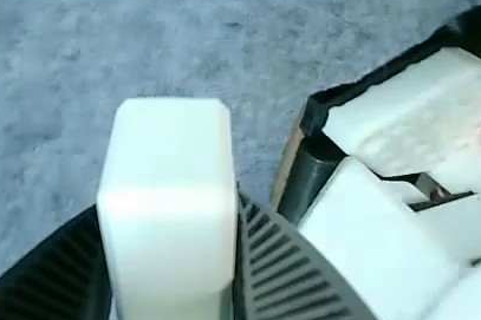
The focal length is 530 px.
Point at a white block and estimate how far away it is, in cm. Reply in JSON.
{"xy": [357, 223], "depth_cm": 17.5}
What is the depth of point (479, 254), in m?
0.152
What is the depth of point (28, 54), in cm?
13.2
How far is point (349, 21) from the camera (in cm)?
16.0
